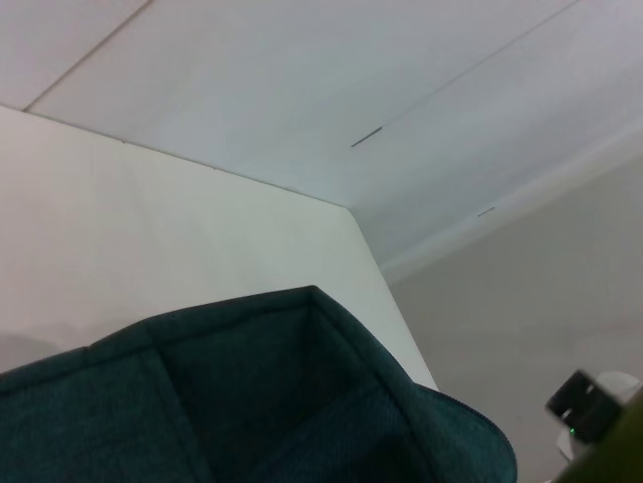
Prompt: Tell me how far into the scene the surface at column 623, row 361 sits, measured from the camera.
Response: Approximately 135.2 cm.

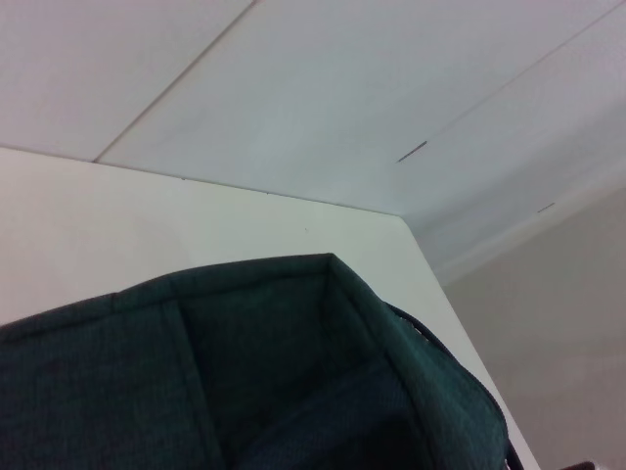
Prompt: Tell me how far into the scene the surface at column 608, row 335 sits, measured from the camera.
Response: Approximately 136.6 cm.

